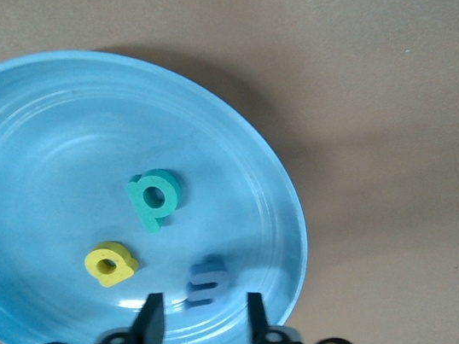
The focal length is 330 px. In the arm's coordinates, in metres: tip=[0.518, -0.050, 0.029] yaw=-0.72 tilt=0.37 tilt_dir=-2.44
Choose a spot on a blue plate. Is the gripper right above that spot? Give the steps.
Blue plate: at (54, 130)
Where the gripper would land: (210, 277)
Gap right in the image ≈ -0.072 m
Gap up in the image ≈ 0.085 m
Image right, in the arm's axes = (cos(yaw), sin(yaw)) = (cos(-0.72), sin(-0.72)) = (0.752, -0.659)
Image up, in the arm's axes = (-sin(yaw), cos(yaw)) = (0.659, 0.752)
Move = gap right × image right + gap up × image up = -0.072 × (0.752, -0.659) + 0.085 × (0.659, 0.752) = (0.002, 0.111) m
Goal = tip + move = (0.518, -0.050) + (0.002, 0.111) = (0.520, 0.061) m
Distance to move = √(0.002² + 0.111²) = 0.111 m
Lined up (within 0.02 m)? 0.111 ≥ 0.02, so no
